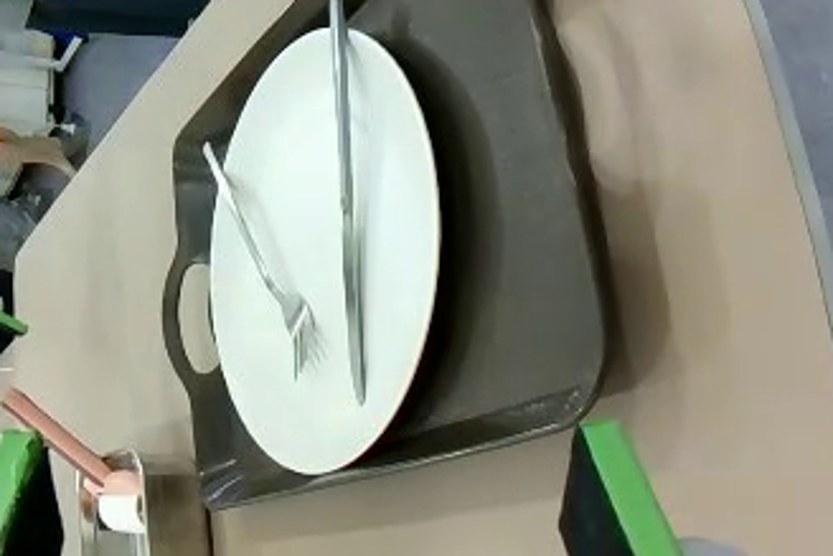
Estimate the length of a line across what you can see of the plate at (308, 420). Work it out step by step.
True span ≈ 25.2 cm
Edge pixels: (325, 31), (325, 470)
Span in pixels = 470 − 31 = 439 px
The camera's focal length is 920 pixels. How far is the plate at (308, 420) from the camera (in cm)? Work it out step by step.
Distance from the camera = focal length × true span / span in pixels = 920 × 25.2 / 439 = 52.8 cm
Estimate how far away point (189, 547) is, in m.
0.653
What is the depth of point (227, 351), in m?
0.613
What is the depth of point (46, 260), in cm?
115.3
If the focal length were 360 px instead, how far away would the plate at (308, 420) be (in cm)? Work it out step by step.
Distance from the camera = focal length × true span / span in pixels = 360 × 25.2 / 439 = 20.7 cm
